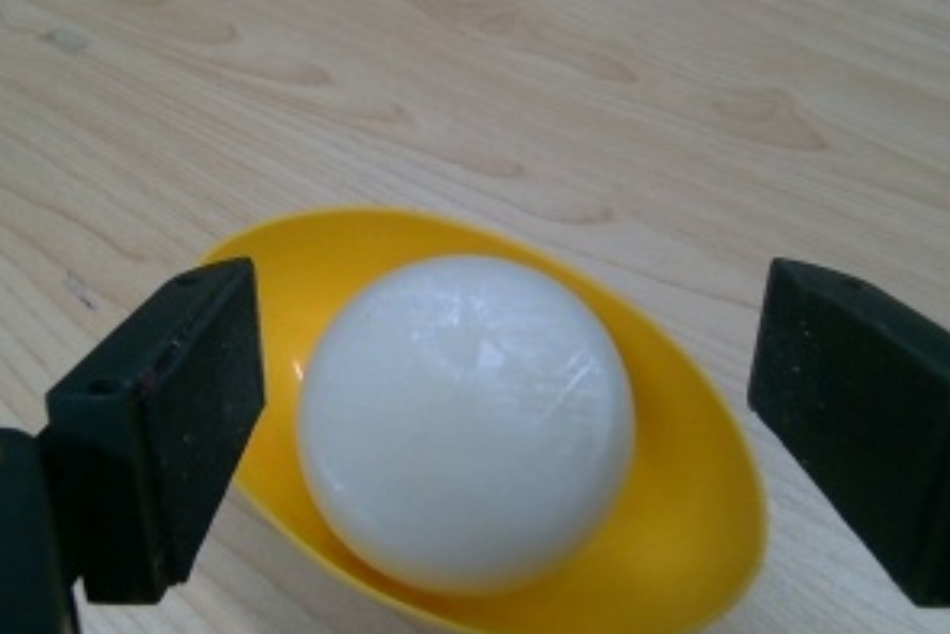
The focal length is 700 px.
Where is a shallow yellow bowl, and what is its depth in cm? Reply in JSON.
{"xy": [658, 574], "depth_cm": 13.0}
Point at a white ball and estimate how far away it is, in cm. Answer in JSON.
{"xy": [468, 419], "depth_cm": 12.5}
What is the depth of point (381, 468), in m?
0.12
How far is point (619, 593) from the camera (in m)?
0.13
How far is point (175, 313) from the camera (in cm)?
7.9
